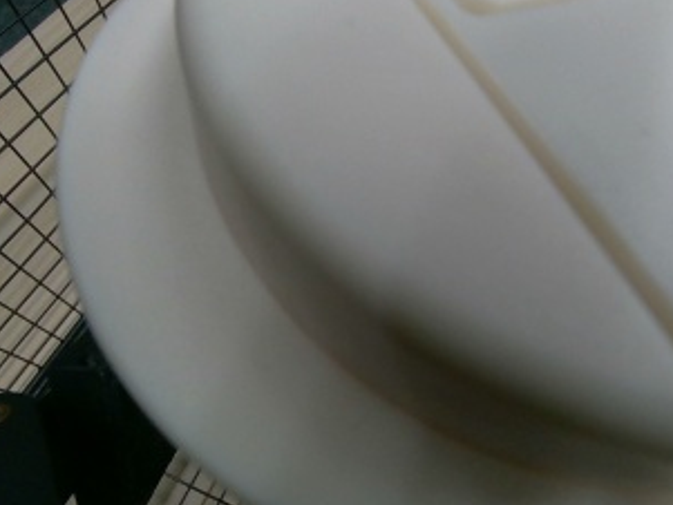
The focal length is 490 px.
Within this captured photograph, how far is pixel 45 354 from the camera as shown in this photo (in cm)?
21.7

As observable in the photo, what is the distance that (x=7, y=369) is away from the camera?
214mm

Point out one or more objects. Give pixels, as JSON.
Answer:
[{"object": "lid", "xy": [481, 244]}]

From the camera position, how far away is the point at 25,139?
0.895 ft

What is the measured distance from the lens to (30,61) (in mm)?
303

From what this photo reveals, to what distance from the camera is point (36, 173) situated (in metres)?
0.259
